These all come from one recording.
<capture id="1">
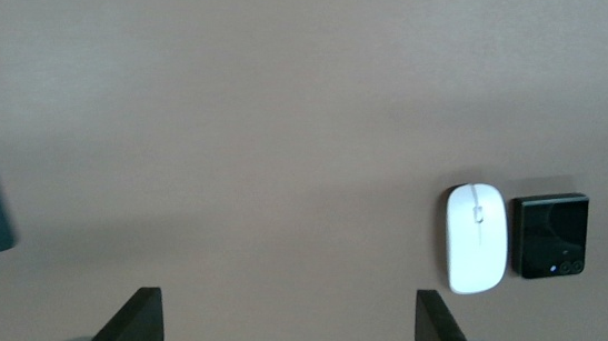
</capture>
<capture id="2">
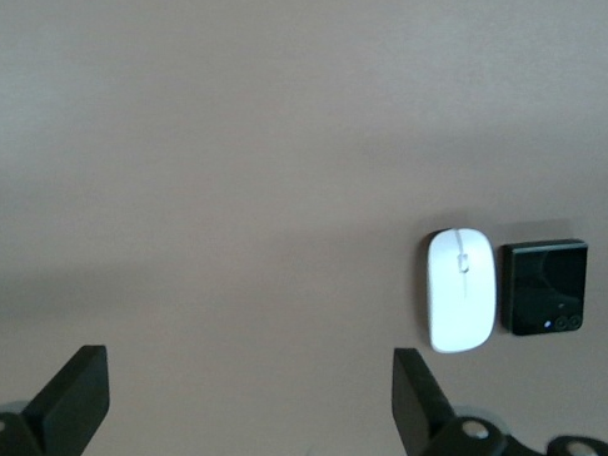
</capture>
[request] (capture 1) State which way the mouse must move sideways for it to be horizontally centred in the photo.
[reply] left
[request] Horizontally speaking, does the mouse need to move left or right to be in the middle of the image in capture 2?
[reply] left
